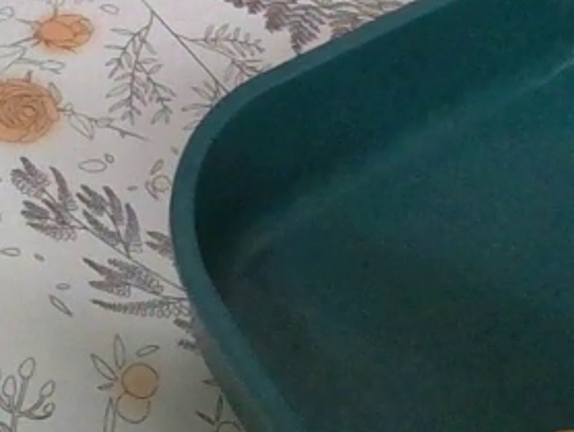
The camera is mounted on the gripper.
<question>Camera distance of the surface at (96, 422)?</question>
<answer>Approximately 22.3cm.</answer>
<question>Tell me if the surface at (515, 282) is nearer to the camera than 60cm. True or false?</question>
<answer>True.</answer>
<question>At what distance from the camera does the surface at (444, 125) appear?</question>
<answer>Approximately 29.5cm.</answer>
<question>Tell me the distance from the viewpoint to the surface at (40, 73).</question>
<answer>Approximately 27.7cm.</answer>
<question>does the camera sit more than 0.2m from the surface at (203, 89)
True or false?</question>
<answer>True.</answer>
